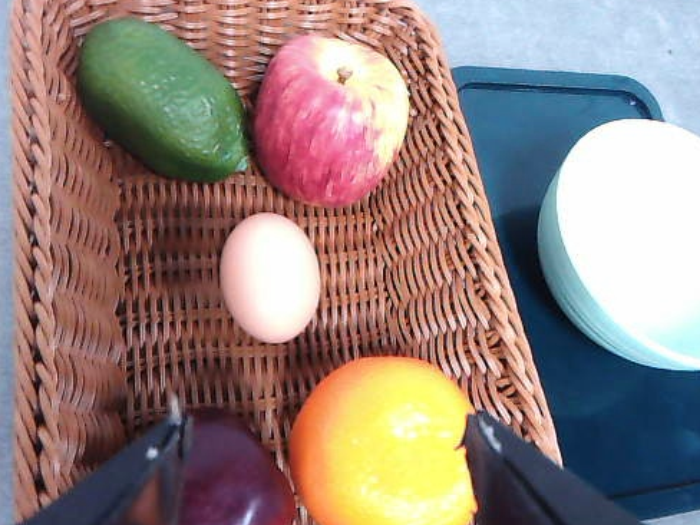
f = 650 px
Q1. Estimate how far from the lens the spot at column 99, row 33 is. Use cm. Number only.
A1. 28.0

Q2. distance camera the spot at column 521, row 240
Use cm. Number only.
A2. 38.3

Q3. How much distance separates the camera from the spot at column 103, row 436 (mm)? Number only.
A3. 247

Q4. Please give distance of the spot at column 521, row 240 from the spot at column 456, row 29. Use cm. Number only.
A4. 15.2

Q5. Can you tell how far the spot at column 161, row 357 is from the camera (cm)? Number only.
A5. 28.4

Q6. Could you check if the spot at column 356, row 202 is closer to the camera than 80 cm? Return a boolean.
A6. True

